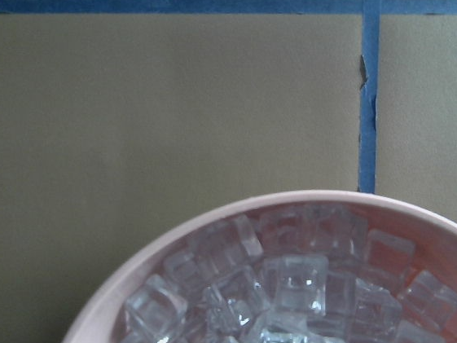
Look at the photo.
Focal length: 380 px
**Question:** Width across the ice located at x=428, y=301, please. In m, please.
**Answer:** 0.024 meters.

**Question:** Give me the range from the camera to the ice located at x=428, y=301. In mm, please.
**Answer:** 182 millimeters.

